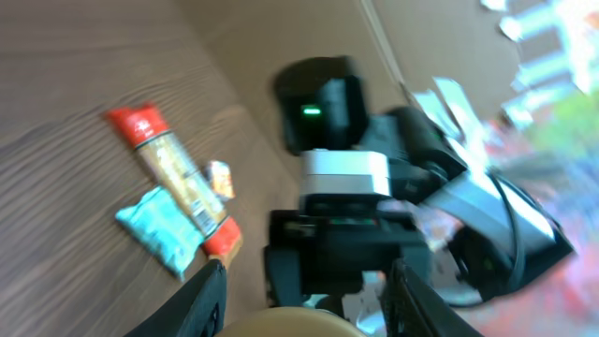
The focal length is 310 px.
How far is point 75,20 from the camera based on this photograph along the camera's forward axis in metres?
0.479

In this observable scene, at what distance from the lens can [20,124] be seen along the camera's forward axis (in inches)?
13.36

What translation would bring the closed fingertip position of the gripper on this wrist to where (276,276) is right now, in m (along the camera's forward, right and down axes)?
(0.079, -0.013, 0.028)

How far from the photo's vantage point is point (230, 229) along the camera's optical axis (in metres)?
0.539

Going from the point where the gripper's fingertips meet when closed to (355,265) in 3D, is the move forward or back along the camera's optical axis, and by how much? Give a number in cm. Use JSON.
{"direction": "forward", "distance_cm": 10.6}

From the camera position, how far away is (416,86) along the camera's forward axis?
905 mm

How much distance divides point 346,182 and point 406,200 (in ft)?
0.437

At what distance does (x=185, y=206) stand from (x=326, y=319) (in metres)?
0.450

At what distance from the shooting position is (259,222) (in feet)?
2.332

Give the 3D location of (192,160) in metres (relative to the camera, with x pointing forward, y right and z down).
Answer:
(0.587, -0.210, -0.017)

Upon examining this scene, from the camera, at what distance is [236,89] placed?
0.926 metres

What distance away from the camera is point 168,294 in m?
0.412

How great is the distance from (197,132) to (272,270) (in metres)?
0.534

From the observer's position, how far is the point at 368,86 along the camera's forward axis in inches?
35.75

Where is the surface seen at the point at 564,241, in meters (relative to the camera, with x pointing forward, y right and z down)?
(0.340, 0.298, 0.081)

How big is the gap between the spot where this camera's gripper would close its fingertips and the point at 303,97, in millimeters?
139

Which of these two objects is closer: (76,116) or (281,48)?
(76,116)

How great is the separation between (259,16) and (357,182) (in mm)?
821

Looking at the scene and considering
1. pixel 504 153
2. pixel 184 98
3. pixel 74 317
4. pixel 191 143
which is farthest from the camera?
pixel 504 153

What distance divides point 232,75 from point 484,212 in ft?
2.574

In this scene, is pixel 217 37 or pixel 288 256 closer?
pixel 288 256

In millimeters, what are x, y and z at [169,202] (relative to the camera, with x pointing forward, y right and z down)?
(441, -190, 48)

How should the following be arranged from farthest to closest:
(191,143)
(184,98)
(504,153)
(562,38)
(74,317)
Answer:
(504,153) → (562,38) → (184,98) → (191,143) → (74,317)

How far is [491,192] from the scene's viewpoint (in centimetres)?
30.4

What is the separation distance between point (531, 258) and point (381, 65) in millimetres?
670

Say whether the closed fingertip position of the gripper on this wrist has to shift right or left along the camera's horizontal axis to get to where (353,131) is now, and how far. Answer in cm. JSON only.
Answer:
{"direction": "right", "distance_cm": 4.2}

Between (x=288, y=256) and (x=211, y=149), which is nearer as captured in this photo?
(x=288, y=256)
